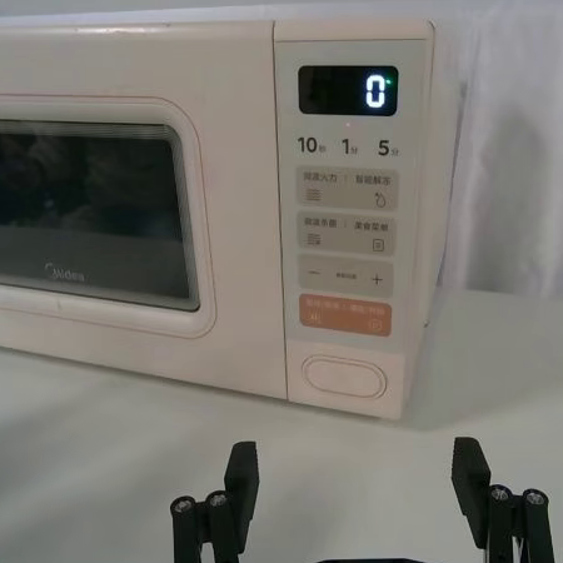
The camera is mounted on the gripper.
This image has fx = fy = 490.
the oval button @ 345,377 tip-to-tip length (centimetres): 5.7
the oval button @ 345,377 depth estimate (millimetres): 327
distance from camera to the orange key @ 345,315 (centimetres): 30.8
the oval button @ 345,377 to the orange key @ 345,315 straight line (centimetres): 4.6
